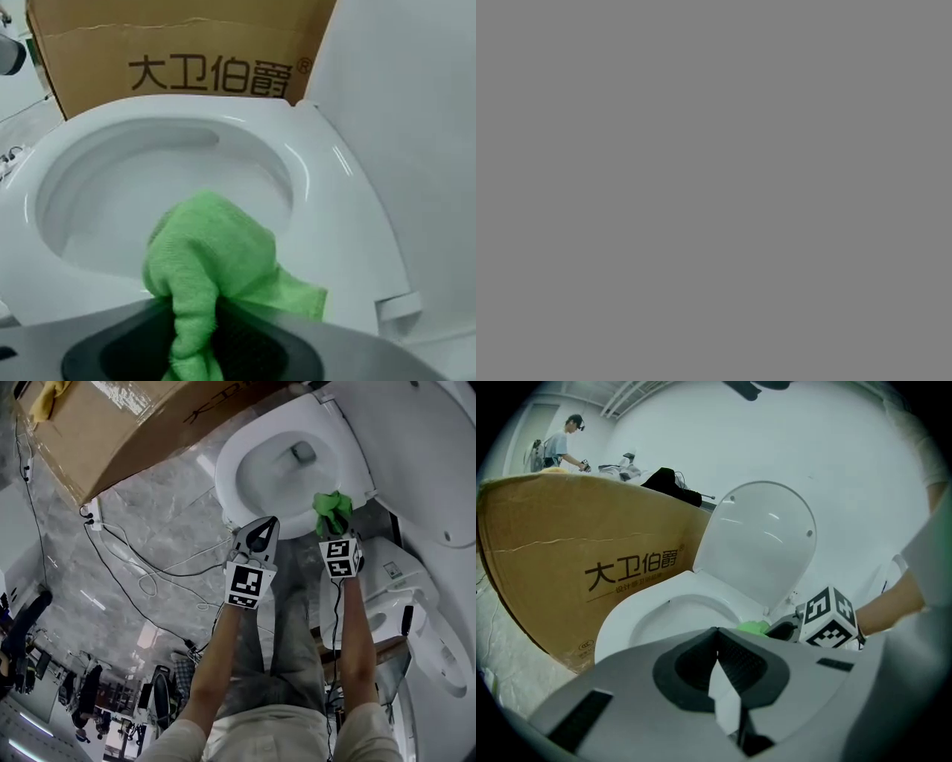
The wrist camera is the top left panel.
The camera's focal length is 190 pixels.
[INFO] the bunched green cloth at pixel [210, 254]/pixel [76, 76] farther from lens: Pixel [76, 76]
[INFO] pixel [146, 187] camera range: 0.304 metres
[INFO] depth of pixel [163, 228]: 0.104 metres
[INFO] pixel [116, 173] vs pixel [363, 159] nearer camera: Pixel [363, 159]
